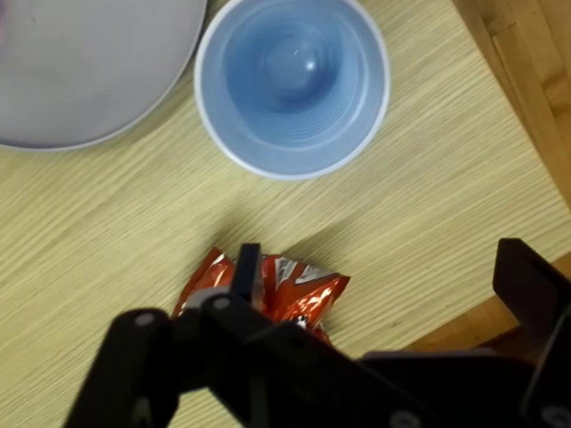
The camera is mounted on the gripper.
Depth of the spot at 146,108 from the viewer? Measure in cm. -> 32.7cm
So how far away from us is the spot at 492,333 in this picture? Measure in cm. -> 126.8cm
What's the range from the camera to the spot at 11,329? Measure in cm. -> 41.9cm
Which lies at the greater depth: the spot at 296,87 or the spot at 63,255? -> the spot at 63,255
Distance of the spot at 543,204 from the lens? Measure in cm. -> 35.5cm
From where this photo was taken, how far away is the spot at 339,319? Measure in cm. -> 40.2cm
